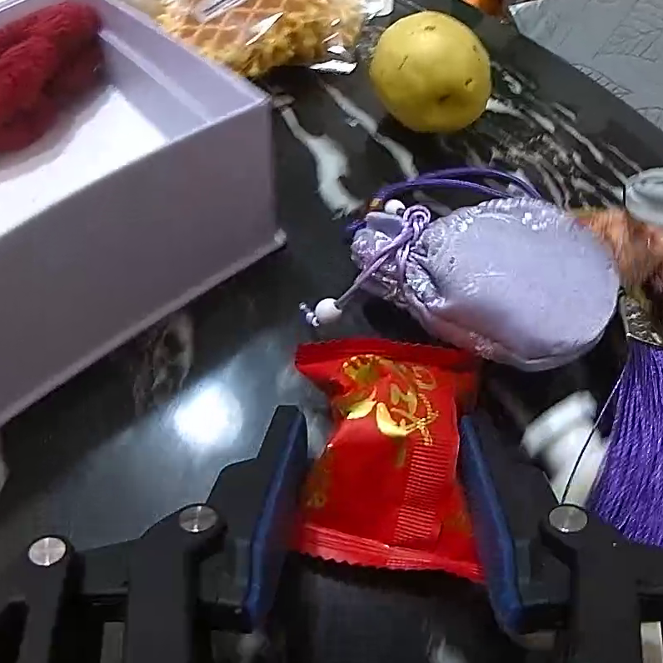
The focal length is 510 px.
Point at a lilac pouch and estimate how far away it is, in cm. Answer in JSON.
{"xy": [515, 283], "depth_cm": 12.5}
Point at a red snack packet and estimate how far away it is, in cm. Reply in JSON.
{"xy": [381, 501], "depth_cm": 10.2}
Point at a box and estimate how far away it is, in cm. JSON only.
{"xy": [25, 264], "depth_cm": 10.5}
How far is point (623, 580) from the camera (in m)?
0.059
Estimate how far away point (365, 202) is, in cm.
19.7
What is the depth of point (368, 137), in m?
0.225
